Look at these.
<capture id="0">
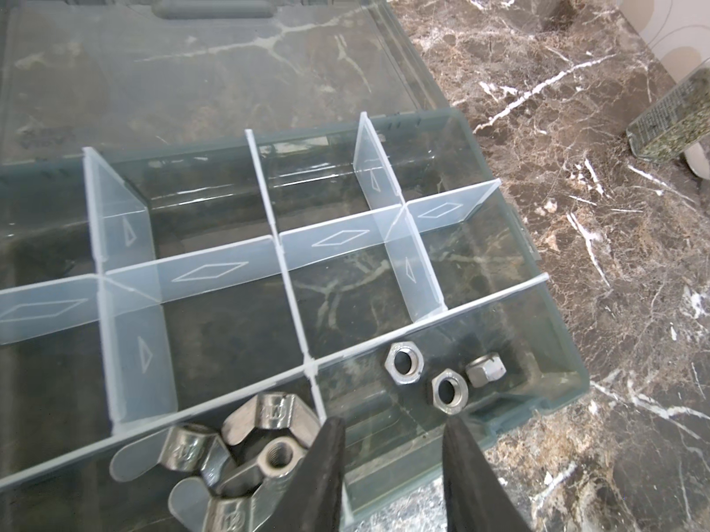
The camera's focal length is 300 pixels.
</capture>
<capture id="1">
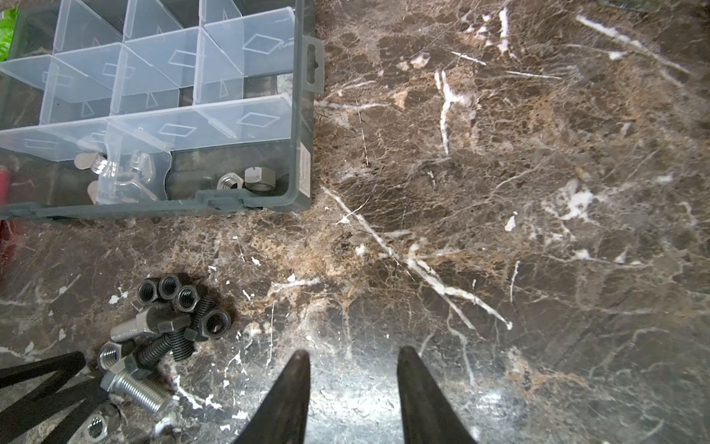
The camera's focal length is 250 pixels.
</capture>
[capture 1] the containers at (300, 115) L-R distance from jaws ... Left 36 mm.
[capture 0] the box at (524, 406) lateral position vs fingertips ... Right 71 mm.
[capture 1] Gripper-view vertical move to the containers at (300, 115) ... Up.
